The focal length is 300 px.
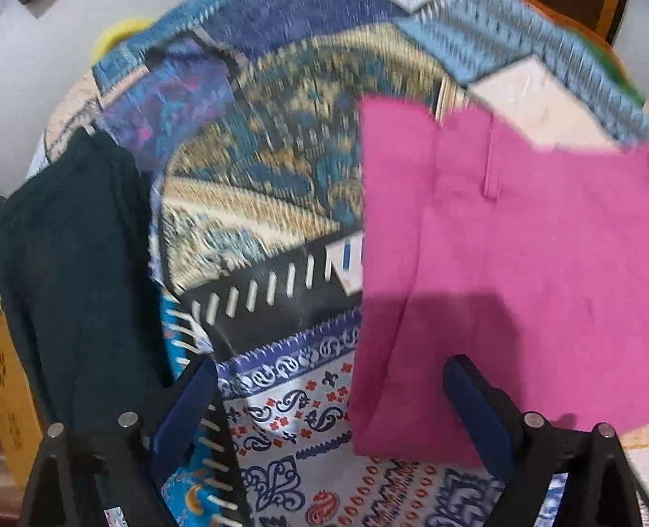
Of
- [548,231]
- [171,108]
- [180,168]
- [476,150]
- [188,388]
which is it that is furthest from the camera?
[171,108]

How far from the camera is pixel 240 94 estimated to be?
7.38 inches

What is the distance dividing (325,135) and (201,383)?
14.4 cm

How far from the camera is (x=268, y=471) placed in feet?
0.349

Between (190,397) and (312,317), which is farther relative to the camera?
(312,317)

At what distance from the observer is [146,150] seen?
302 mm

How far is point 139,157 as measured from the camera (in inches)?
11.95

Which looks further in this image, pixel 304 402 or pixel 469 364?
pixel 304 402

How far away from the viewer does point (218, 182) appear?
157mm

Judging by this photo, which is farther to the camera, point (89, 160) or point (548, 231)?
point (89, 160)

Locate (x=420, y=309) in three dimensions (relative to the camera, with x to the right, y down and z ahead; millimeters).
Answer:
(40, 19, 117)

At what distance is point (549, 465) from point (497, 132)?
17.6 centimetres

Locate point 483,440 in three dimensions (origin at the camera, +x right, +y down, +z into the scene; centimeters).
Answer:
(4.8, 5.3, 6.8)

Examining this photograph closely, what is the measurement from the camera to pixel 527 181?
131 mm

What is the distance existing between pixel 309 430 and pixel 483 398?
7.3cm

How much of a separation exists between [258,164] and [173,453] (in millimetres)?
145

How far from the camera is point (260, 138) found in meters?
0.166

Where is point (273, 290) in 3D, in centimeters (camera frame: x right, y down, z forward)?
(-2.5, 1.3, 13.9)

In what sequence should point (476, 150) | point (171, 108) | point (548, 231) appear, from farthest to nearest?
point (171, 108), point (476, 150), point (548, 231)

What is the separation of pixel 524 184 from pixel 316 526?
19.3 cm

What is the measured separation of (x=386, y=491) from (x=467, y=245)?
0.366ft

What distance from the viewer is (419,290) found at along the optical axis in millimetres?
120

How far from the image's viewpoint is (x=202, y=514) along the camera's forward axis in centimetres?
8.5
